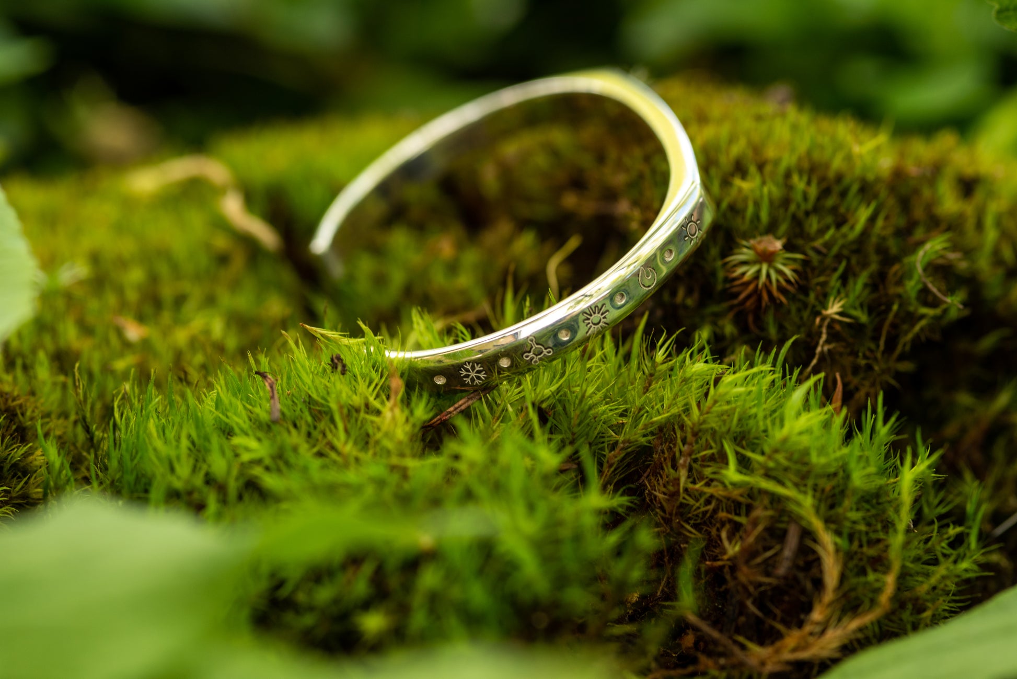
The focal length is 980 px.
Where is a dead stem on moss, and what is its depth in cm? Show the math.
Position in the image: (215, 178)
Edge pixels: (135, 170), (282, 239)
Size in pixels = sqrt((282 - 135)**2 + (239 - 170)**2) = 162 px
Real size ~ 3.5 cm
Depth = focal length * real size / size in pixels = 980 * 3.5 / 162 = 21.2 cm
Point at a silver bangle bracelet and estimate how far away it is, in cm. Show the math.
Position in the image: (588, 299)
Edge pixels: (386, 350), (695, 159)
Size in pixels = sqrt((695 - 386)**2 + (350 - 159)**2) = 363 px
Real size ~ 4.9 cm
Depth = focal length * real size / size in pixels = 980 * 4.9 / 363 = 13.2 cm
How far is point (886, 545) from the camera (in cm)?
11.5
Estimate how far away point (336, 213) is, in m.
0.202
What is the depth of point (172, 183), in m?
0.220
